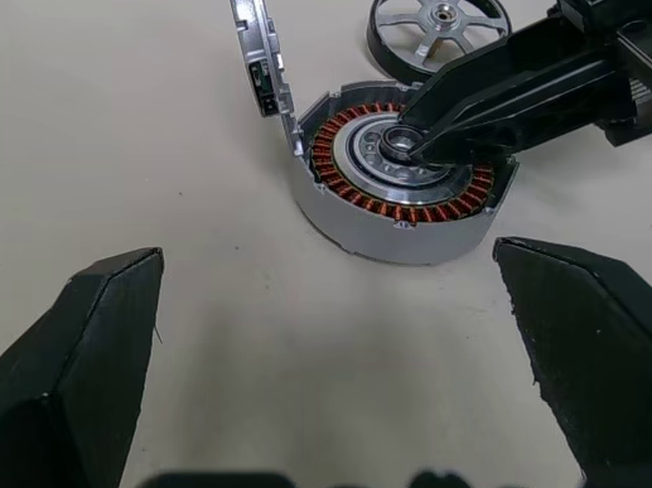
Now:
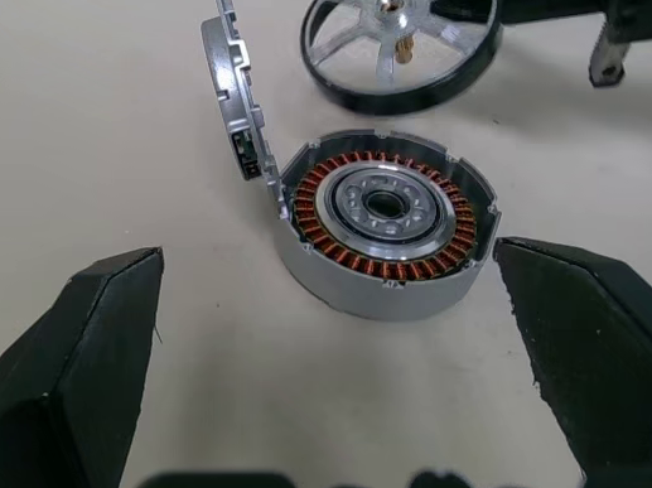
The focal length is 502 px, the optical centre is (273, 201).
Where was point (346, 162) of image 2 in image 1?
[366, 112]
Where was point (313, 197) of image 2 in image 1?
[331, 143]
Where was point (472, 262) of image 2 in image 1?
[486, 209]
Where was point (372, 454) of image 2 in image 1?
[380, 385]
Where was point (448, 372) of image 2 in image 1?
[458, 314]
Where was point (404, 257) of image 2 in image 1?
[417, 202]
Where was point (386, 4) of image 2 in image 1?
moved
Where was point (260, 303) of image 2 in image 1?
[275, 245]
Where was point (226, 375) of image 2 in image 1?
[240, 308]
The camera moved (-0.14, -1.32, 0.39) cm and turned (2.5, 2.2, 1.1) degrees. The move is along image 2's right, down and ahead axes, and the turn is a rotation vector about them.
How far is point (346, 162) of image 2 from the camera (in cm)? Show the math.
Same point in image 1: (366, 112)
Lens distortion: small
With the camera's turn undone = (366, 112) rotated by (-2.5, -2.2, -1.1) degrees = (344, 133)
Parallax in y = 133 - 162 = -29 px
Pixels from centre = 133 - 201 = -68 px
Depth = (focal length * move down - pixels from centre * move ahead) / parallax = (502 * (-1.32) - (-68) * 0.39) / (-29) = (-662.64 - (-26.52)) / (-29) = -636.12 / (-29) = 21.9 cm
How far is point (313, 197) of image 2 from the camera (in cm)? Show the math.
Same point in image 1: (331, 143)
Lens distortion: small
With the camera's turn undone = (331, 143) rotated by (-2.5, -2.2, -1.1) degrees = (310, 164)
Parallax in y = 164 - 197 = -33 px
Pixels from centre = 164 - 201 = -37 px
Depth = (focal length * move down - pixels from centre * move ahead) / parallax = (502 * (-1.32) - (-37) * 0.39) / (-33) = (-662.64 - (-14.43)) / (-33) = -648.21 / (-33) = 19.6 cm
